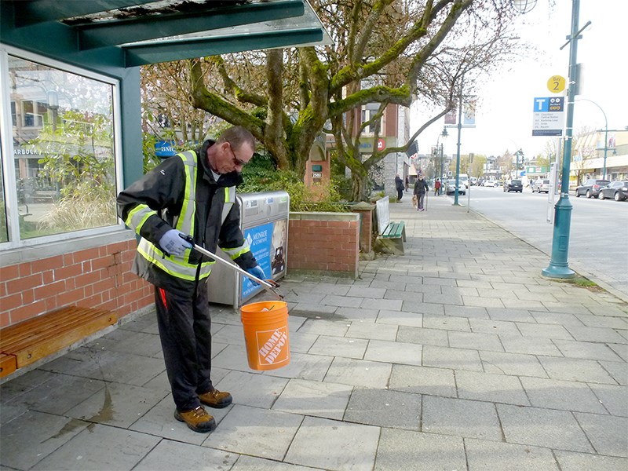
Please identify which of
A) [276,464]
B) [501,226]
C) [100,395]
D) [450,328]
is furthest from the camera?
[501,226]

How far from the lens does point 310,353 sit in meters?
4.09

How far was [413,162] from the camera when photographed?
249 feet

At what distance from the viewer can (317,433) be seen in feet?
9.25

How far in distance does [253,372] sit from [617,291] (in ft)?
18.4

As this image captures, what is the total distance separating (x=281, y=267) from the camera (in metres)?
6.77

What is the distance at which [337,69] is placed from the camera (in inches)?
447

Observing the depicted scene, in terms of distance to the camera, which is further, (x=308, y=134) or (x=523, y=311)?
(x=308, y=134)

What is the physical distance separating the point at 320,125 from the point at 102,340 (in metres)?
6.03

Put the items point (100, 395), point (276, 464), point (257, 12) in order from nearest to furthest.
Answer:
point (276, 464) → point (100, 395) → point (257, 12)

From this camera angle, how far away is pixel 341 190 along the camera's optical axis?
18.5 meters

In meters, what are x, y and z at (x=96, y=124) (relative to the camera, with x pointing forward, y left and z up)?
(4.59, 2.17, 1.11)

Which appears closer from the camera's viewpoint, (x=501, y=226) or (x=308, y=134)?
(x=308, y=134)

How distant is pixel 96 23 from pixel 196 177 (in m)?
2.30

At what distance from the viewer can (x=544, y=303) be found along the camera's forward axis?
5.89 meters

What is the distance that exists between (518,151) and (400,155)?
1959 inches

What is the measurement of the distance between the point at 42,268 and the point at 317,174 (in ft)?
61.2

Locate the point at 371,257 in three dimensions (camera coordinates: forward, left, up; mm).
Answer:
(8844, -1112, -431)

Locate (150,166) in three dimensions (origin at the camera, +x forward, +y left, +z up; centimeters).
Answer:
(586, 209, 88)

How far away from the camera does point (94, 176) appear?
465cm

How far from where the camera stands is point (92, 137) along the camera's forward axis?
15.1 feet

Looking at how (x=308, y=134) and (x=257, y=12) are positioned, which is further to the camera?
(x=308, y=134)

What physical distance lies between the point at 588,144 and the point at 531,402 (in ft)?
270
